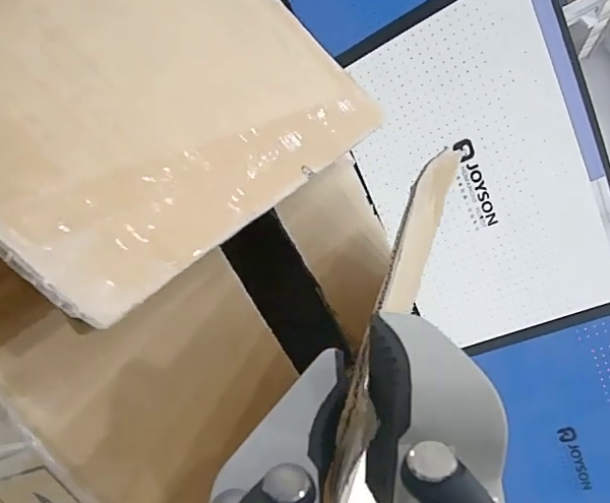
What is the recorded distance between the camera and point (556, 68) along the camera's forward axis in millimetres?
2096

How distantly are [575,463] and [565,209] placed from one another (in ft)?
4.541

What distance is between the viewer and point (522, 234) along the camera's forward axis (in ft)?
7.516

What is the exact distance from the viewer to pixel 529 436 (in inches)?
96.75

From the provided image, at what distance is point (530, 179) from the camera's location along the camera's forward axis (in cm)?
223.0

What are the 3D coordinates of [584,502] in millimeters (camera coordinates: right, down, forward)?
(1533, 1397, 2383)

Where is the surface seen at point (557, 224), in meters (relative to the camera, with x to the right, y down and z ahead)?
(1.177, -0.125, 2.216)

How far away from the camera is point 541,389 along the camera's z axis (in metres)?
2.388

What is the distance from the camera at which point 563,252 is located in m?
2.229

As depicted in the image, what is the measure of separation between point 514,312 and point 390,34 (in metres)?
1.460

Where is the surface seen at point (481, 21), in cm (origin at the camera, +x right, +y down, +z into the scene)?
(75.7, -98.9, 217.7)

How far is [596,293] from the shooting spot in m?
2.197

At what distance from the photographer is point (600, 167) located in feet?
6.880

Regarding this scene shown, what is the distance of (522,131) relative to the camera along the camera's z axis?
7.221 feet
